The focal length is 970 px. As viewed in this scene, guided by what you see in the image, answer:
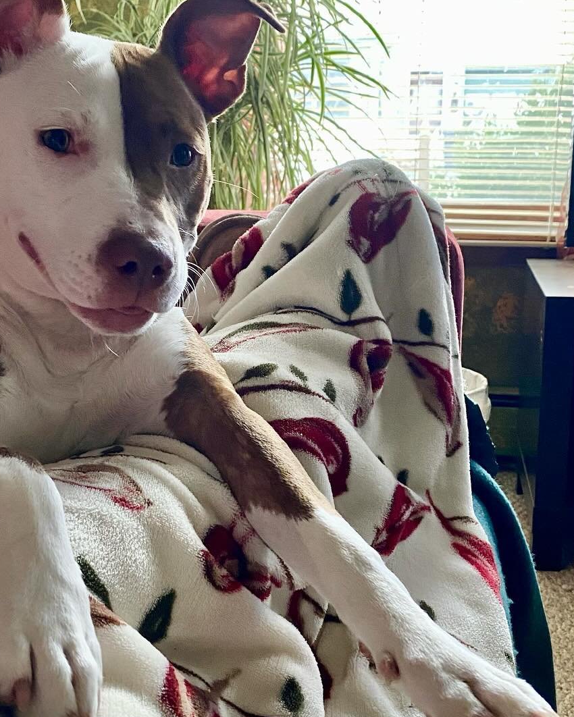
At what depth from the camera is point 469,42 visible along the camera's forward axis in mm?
2728

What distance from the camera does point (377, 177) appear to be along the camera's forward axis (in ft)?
4.21

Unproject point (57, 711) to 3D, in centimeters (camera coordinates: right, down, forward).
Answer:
(-13, 19, 53)

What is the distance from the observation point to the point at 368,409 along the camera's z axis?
1.12 metres

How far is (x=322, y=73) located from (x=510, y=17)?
0.80 metres

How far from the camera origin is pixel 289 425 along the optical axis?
3.20 feet

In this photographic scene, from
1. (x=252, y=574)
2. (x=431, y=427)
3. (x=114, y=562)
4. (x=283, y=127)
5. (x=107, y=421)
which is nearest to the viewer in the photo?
(x=114, y=562)

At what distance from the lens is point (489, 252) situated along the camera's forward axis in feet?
9.20

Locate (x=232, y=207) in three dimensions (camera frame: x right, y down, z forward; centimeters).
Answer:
(-14, -38, 244)

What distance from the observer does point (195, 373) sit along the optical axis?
0.95 metres

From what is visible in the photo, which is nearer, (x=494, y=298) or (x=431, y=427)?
(x=431, y=427)

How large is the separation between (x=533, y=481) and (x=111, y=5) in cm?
171

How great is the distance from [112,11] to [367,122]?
789 mm

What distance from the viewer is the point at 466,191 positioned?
112 inches

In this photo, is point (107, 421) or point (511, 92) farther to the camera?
point (511, 92)

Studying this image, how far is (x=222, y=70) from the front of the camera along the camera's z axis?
1098 millimetres

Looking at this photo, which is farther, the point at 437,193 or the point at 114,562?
the point at 437,193

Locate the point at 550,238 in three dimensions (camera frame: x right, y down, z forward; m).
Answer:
(0.74, -0.34, 2.80)

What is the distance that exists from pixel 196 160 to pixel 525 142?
6.46ft

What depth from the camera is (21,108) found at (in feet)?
3.00

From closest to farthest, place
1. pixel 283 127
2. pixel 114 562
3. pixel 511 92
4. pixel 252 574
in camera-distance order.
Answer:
1. pixel 114 562
2. pixel 252 574
3. pixel 283 127
4. pixel 511 92

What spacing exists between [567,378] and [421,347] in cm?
100

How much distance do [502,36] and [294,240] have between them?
5.58ft
